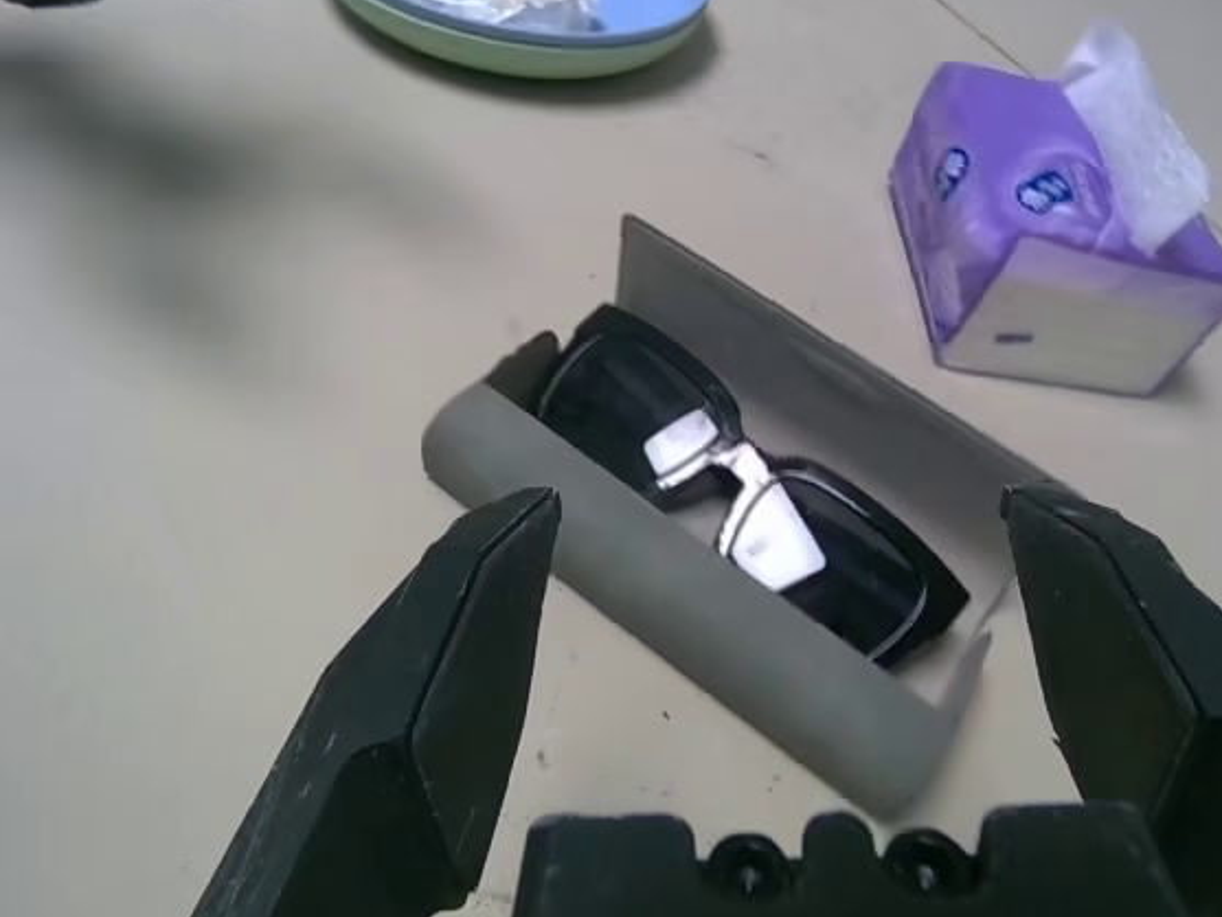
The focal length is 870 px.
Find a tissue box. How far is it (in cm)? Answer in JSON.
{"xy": [1036, 288], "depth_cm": 29.6}
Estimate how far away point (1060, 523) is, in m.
0.11
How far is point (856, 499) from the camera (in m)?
0.24
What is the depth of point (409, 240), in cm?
30.0
